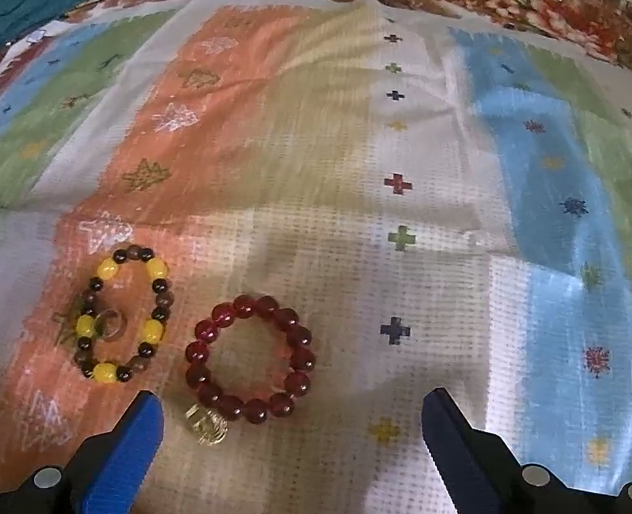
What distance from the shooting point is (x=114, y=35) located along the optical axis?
0.443 metres

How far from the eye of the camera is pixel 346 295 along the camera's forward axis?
222mm

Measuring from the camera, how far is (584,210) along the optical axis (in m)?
0.257

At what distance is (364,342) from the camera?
0.681 ft

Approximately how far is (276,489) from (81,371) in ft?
0.428

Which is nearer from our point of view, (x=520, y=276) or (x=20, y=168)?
(x=520, y=276)

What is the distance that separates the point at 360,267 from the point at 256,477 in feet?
0.423

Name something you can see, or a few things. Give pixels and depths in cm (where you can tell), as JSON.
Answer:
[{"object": "striped bedspread", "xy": [524, 261], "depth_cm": 22.3}, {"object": "red bead bracelet", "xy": [248, 357]}, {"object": "small gold charm", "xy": [207, 424], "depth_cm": 18.3}, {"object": "small ring", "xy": [113, 324]}]

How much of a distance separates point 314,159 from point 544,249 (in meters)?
0.173

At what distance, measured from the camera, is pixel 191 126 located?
1.023 feet

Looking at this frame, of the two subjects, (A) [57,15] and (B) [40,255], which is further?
(A) [57,15]

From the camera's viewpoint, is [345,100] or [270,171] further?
[345,100]

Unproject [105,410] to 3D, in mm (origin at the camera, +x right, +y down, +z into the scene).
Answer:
(-116, 82, 184)

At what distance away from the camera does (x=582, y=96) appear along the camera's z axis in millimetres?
377

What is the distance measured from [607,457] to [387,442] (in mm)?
143

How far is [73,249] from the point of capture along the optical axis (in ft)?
0.771

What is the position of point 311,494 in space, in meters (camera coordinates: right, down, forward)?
(-0.001, 0.111, 0.163)

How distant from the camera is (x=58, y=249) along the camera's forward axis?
0.235 meters
